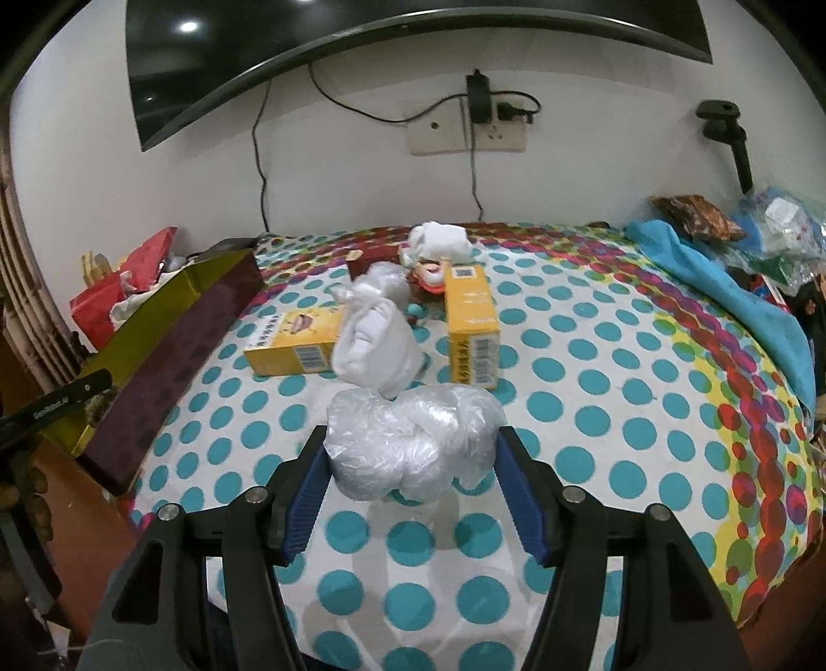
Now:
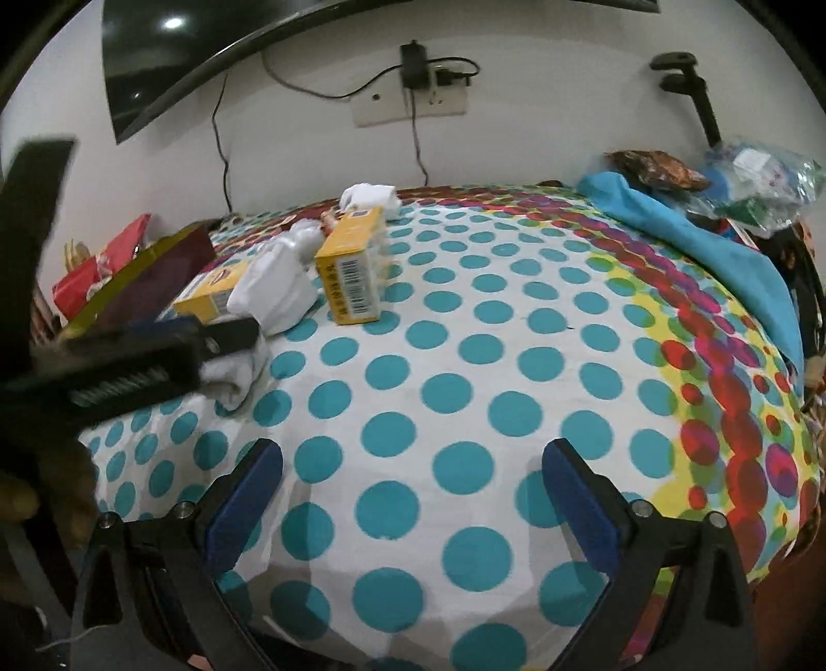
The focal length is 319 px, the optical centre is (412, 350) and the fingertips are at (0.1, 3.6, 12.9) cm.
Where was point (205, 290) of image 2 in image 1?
[286, 340]
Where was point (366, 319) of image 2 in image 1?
[485, 388]
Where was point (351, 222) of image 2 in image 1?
[461, 285]
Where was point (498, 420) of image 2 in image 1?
[617, 487]
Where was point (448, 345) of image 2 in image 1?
[565, 417]
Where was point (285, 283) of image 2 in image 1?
[399, 350]
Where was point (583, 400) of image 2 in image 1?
[671, 464]
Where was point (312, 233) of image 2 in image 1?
[396, 281]
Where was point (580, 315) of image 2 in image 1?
[659, 384]
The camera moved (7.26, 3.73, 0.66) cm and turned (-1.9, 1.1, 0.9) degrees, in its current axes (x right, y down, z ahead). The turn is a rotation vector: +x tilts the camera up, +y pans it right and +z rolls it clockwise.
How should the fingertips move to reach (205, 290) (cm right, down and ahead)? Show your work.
Same point in image 1: (286, 340)
Lens distortion: too large to triangulate
Estimated depth ≈ 22.7 cm
Right of the camera ≈ -17.6 cm
Down from the camera ≈ -5.1 cm
Offset = (right, down, depth) - fingertips = (-17.6, -5.1, 22.7) - (0.1, 3.6, 12.9) = (-17.7, -8.7, 9.8) cm
Between the fingers? no
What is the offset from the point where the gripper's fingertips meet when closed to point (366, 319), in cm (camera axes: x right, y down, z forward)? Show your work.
Same point in image 1: (485, 388)
Lens distortion: small
Corrected for the turn = (485, 388) rotated by (1.9, -1.1, -0.9) degrees = (479, 376)
Shift in x = 479 - 366 = 113 px
Pixels from centre = 479 - 412 = 67 px
Depth = (focal length * move right - pixels from centre * move ahead) / shift = (319 * 7.26 - 67 * 0.66) / 113 = (2315.94 - 44.22) / 113 = 2271.72 / 113 = 20.1 cm
Right of the camera = (x - centre x) * depth / focal length = (366 - 412) * 20.1 / 319 = -2.9 cm
Down from the camera = (y - centre y) * depth / focal length = (319 - 350) * 20.1 / 319 = -2.0 cm
Offset = (right, down, depth) - fingertips = (-2.9, -2.0, 20.1) - (0.1, 3.6, 12.9) = (-3.0, -5.6, 7.2) cm
Between the fingers? no
